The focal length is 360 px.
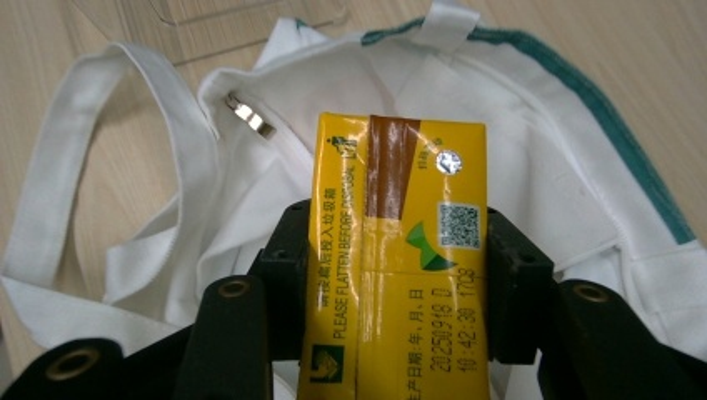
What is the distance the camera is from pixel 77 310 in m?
0.16

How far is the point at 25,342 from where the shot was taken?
7.81 inches

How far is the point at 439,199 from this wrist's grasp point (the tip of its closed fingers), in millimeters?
41

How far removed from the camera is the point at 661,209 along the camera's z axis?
16.5 centimetres

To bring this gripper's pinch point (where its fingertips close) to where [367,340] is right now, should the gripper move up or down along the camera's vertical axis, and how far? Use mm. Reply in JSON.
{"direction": "down", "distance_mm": 17}

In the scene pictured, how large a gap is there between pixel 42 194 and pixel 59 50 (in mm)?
102

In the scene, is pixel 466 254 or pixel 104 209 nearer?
pixel 466 254

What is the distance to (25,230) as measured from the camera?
0.658 ft

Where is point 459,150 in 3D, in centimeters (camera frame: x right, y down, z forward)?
(2.2, -1.1, 7.6)

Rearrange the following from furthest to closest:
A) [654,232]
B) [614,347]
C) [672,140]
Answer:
[672,140] > [654,232] > [614,347]

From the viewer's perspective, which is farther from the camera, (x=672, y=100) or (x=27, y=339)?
(x=672, y=100)

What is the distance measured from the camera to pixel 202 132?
0.17 metres

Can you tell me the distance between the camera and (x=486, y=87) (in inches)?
7.92

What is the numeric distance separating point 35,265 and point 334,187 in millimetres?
212

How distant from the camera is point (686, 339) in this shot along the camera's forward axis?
0.15 meters

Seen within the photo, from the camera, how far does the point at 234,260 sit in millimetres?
207

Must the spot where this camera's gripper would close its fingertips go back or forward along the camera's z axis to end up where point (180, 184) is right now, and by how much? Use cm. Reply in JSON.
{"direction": "forward", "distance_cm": 4.6}

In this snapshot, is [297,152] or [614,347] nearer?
[614,347]

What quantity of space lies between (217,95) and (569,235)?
0.18 m

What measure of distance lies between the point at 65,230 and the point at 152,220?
8.1 centimetres

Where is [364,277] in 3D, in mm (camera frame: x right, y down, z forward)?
(2, 15, 69)

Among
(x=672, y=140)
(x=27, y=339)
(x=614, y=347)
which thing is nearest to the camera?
(x=614, y=347)

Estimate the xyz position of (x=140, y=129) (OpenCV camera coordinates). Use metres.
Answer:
(-0.136, -0.046, 0.231)

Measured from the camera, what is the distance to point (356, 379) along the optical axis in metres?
0.07

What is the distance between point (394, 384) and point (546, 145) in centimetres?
16.7

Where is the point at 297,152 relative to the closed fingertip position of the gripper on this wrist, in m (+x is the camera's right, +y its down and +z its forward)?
(-0.040, -0.036, 0.093)

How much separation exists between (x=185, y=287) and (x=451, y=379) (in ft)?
0.51
